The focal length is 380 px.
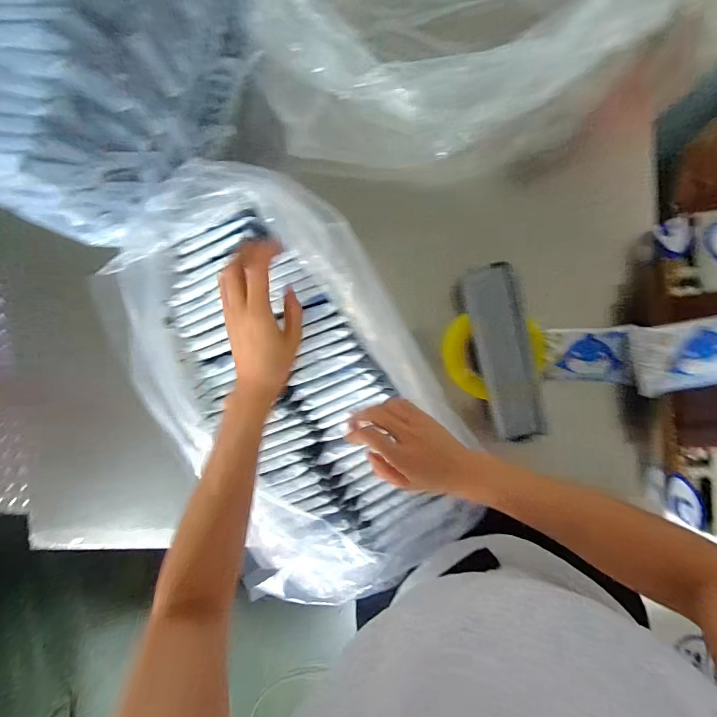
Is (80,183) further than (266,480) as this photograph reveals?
No

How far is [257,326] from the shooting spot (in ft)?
1.123

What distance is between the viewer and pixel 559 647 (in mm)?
204

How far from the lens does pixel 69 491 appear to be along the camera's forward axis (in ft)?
2.750

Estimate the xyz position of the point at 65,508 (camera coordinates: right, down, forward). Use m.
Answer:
(-0.627, 0.322, 0.820)

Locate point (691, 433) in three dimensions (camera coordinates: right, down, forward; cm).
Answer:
(71.4, 16.2, 82.0)

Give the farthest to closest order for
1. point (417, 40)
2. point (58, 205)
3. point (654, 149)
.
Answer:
point (417, 40)
point (654, 149)
point (58, 205)

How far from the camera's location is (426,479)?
1.290ft

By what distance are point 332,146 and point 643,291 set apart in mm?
543

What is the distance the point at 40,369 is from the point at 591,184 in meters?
1.377

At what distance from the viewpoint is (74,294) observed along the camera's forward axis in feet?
3.732

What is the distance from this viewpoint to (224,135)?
624mm

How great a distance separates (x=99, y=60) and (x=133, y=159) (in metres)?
0.104

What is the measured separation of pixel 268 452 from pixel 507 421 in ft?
1.128

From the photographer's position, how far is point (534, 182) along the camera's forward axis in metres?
0.668

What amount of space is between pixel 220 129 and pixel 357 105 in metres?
0.225

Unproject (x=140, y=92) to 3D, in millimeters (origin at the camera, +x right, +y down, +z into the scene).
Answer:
(-264, -323, 464)

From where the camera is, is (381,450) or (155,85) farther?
(155,85)

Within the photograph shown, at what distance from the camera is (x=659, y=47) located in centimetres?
59.8

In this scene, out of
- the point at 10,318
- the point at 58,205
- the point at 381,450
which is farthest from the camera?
the point at 10,318

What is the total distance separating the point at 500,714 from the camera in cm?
18.4

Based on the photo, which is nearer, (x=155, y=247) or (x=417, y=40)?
(x=155, y=247)

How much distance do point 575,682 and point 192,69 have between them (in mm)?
731
